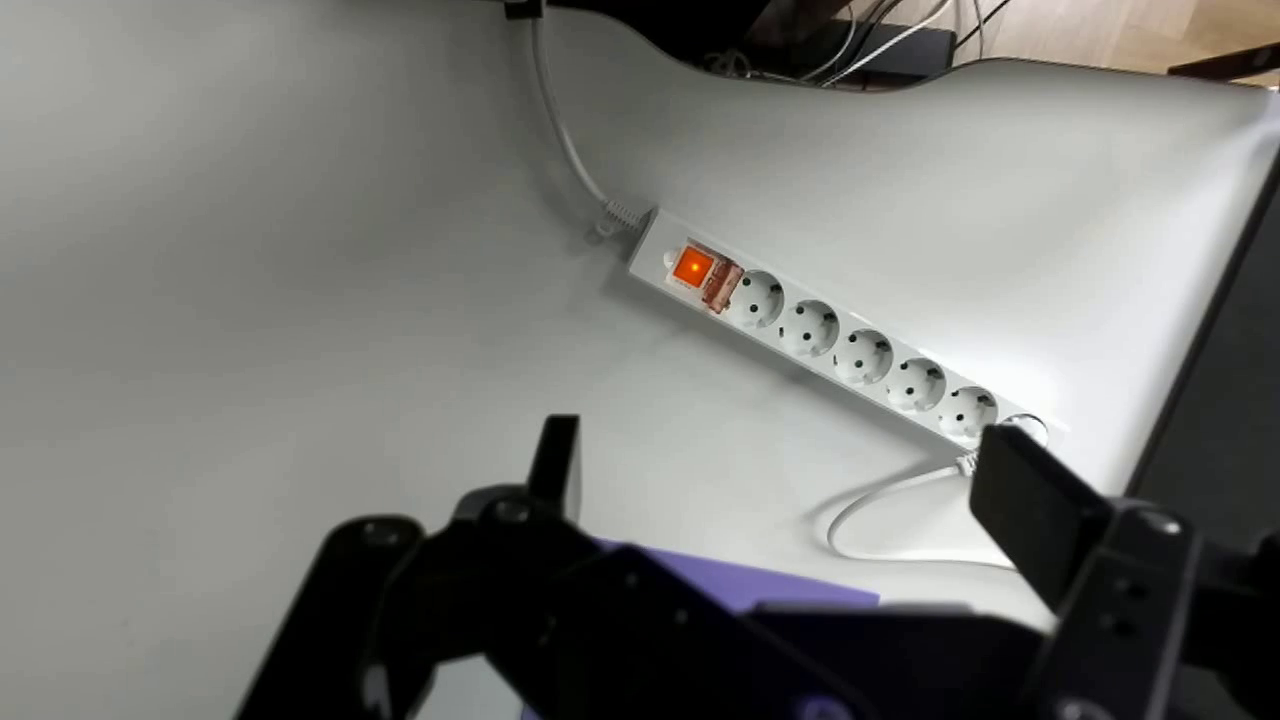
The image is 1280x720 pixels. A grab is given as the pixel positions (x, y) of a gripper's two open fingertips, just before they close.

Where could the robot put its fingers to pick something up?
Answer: [[788, 369], [839, 284]]

